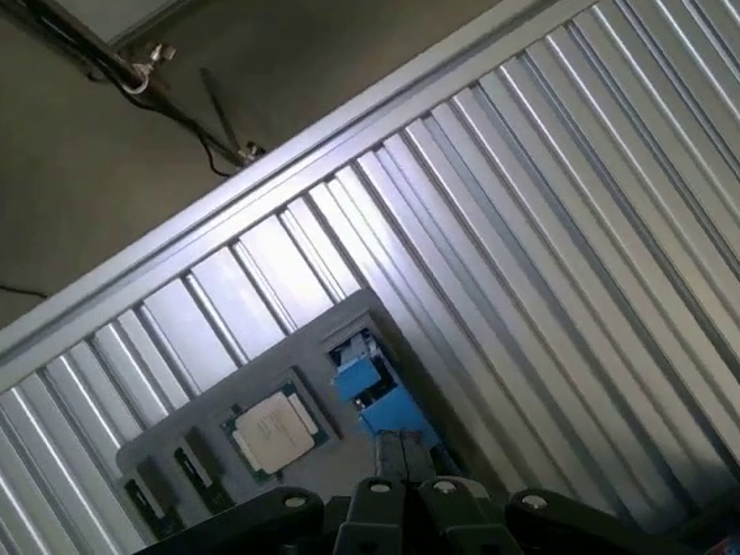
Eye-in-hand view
(1) Is a chip in the frame?
Solution: Yep
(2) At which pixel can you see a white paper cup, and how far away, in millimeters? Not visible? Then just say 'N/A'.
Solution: N/A
(3) Locate the table with one point. Not visible? Then just say 'N/A'.
Solution: x=570, y=188
